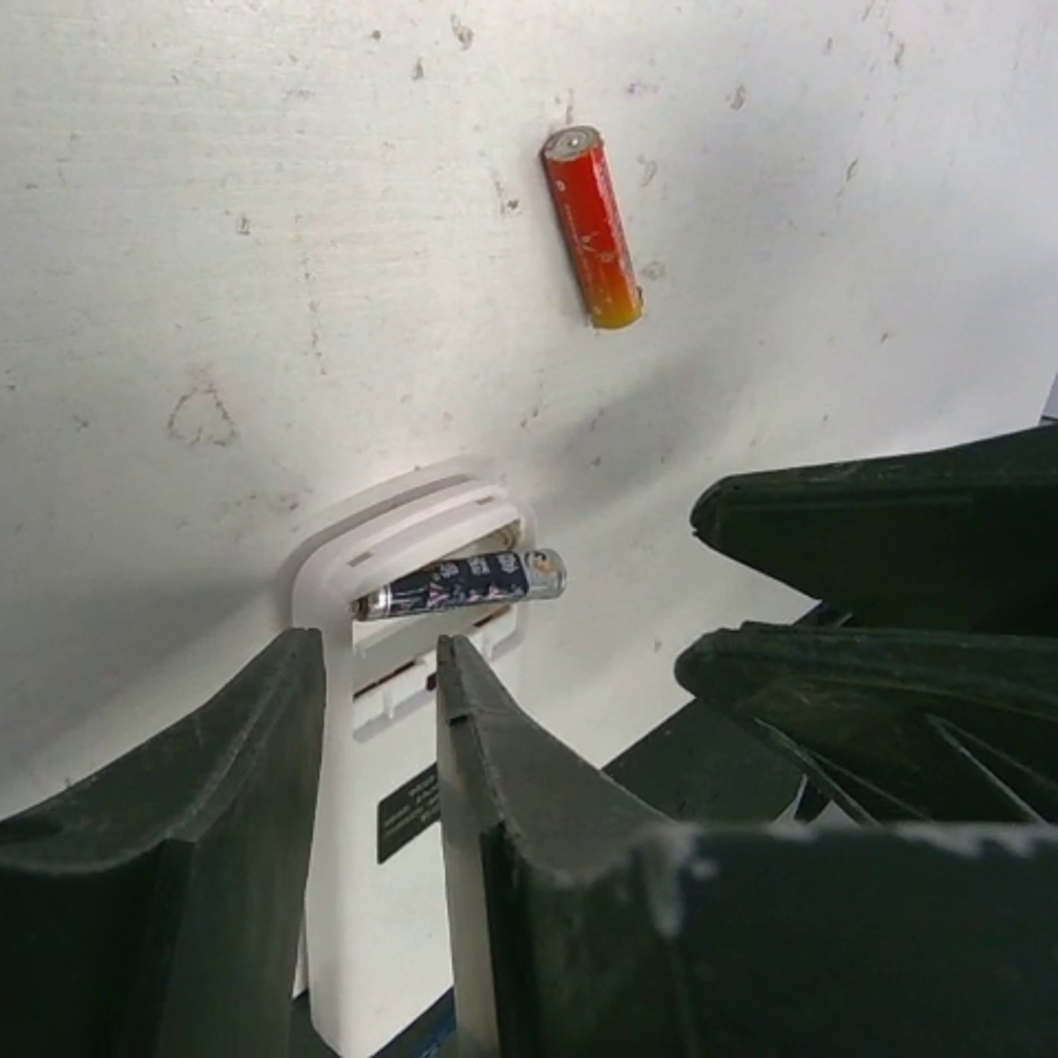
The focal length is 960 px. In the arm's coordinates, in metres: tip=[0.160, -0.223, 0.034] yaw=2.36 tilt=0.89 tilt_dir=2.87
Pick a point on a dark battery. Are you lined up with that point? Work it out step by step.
Dark battery: at (461, 583)
Where the gripper would land if lowered vertically: (268, 586)
Gap right in the picture ~ 0.030 m
Gap up in the picture ~ -0.004 m
Picture right, in the arm's axes = (cos(yaw), sin(yaw)) = (cos(2.36), sin(2.36)) = (-0.710, 0.704)
Picture up, in the arm's axes = (-sin(yaw), cos(yaw)) = (-0.704, -0.710)
Move = gap right * picture right + gap up * picture up = 0.030 * (-0.710, 0.704) + (-0.004) * (-0.704, -0.710) = (-0.018, 0.024) m
New position = tip + move = (0.160, -0.223) + (-0.018, 0.024) = (0.142, -0.199) m
Distance to move = sqrt((-0.018)**2 + 0.024**2) = 0.030 m
Lined up (within 0.02 m)? 0.030 >= 0.02, so no
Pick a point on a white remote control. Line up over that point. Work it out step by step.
White remote control: at (378, 926)
Where the gripper would land if lowered vertically: (268, 586)
Gap right in the picture ~ 0.019 m
Gap up in the picture ~ -0.097 m
Picture right, in the arm's axes = (cos(yaw), sin(yaw)) = (cos(2.36), sin(2.36)) = (-0.710, 0.704)
Picture up, in the arm's axes = (-sin(yaw), cos(yaw)) = (-0.704, -0.710)
Move = gap right * picture right + gap up * picture up = 0.019 * (-0.710, 0.704) + (-0.097) * (-0.704, -0.710) = (0.055, 0.082) m
New position = tip + move = (0.160, -0.223) + (0.055, 0.082) = (0.215, -0.141) m
Distance to move = sqrt(0.055**2 + 0.082**2) = 0.099 m
Lined up already (within 0.02 m)? 0.099 >= 0.02, so no
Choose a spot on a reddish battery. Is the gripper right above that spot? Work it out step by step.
Reddish battery: at (591, 223)
Where the gripper would land if lowered vertically: (268, 586)
Gap right in the picture ~ 0.074 m
Gap up in the picture ~ 0.053 m
Picture right, in the arm's axes = (cos(yaw), sin(yaw)) = (cos(2.36), sin(2.36)) = (-0.710, 0.704)
Picture up, in the arm's axes = (-sin(yaw), cos(yaw)) = (-0.704, -0.710)
Move = gap right * picture right + gap up * picture up = 0.074 * (-0.710, 0.704) + 0.053 * (-0.704, -0.710) = (-0.090, 0.014) m
New position = tip + move = (0.160, -0.223) + (-0.090, 0.014) = (0.070, -0.209) m
Distance to move = sqrt((-0.090)**2 + 0.014**2) = 0.091 m
Lined up (within 0.02 m)? 0.091 >= 0.02, so no
